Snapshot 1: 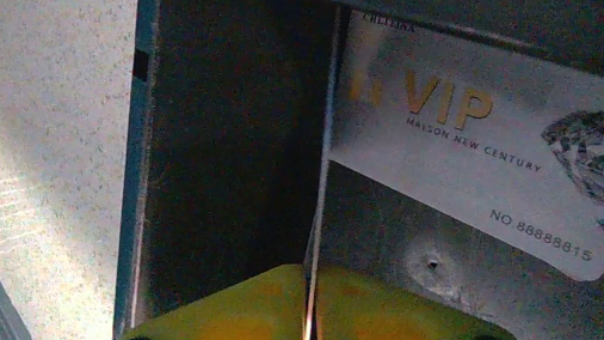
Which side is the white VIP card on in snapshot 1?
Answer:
right
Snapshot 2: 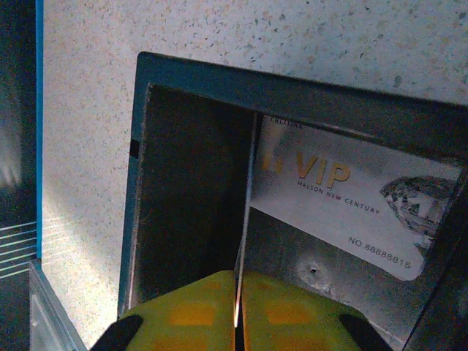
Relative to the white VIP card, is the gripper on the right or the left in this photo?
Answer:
left
